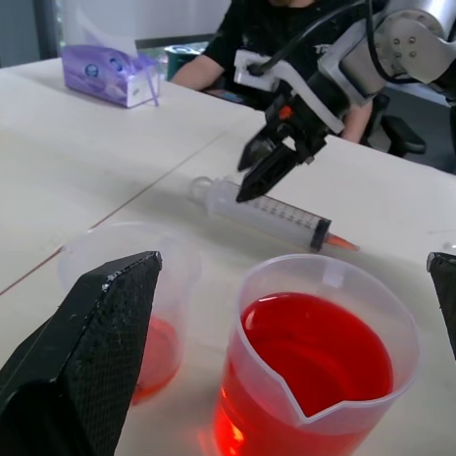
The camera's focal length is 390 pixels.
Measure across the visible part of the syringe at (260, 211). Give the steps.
Real size ≈ 21.2 cm
Edge pixels: (191, 187), (359, 247)
Apparent size = √((359 - 191)² + (247 - 187)²) = 178 px
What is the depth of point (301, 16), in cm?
93.2
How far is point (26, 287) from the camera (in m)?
0.297
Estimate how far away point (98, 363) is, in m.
0.066
